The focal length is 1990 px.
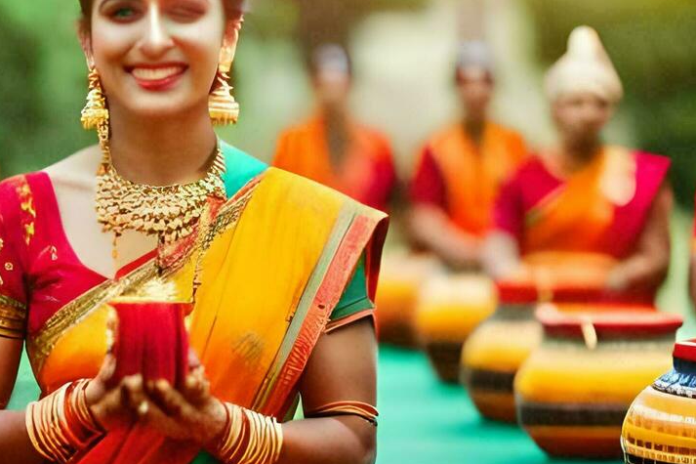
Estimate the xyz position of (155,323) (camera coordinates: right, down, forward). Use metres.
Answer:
(-0.32, 0.15, 3.31)

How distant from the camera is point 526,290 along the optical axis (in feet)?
24.6

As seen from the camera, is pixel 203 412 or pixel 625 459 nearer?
pixel 203 412

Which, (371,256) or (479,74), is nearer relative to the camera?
(371,256)

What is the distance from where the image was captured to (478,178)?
453 inches

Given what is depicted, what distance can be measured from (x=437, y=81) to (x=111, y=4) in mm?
29490

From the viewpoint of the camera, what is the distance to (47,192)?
3887 millimetres

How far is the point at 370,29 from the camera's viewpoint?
3105cm

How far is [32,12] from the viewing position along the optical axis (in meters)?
21.5

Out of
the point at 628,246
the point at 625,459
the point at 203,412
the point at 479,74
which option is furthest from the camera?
the point at 479,74

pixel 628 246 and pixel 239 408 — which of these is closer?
pixel 239 408

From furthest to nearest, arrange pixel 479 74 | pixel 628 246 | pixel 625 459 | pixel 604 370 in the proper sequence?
1. pixel 479 74
2. pixel 628 246
3. pixel 604 370
4. pixel 625 459

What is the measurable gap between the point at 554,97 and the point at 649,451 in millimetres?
4006

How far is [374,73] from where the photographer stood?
31.8 meters

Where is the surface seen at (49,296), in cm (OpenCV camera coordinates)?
(-57, 12, 380)

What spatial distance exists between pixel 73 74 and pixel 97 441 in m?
19.0

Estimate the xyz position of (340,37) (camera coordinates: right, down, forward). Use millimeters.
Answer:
(-112, -2799, 28607)

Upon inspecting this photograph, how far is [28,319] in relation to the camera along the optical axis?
3.85 meters

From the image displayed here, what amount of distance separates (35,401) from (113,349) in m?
0.38

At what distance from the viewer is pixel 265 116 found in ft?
87.9

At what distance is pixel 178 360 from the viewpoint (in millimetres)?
3359

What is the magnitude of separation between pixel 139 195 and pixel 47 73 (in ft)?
60.0

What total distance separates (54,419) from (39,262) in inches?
14.4
